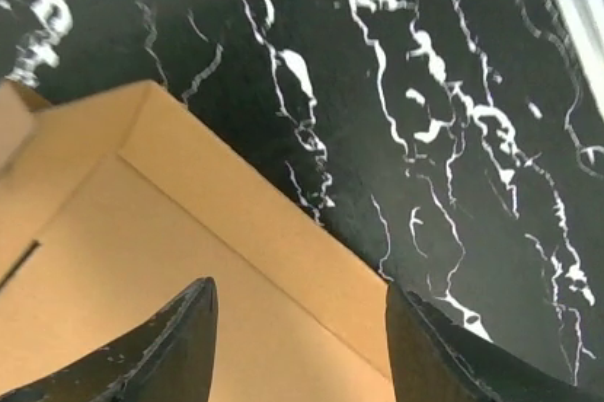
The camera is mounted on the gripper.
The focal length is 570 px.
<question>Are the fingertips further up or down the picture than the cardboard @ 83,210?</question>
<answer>down</answer>
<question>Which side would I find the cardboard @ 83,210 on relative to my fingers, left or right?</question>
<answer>left</answer>
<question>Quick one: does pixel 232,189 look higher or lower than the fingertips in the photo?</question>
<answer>higher</answer>
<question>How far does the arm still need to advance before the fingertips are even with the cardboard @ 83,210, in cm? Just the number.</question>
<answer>10.8</answer>
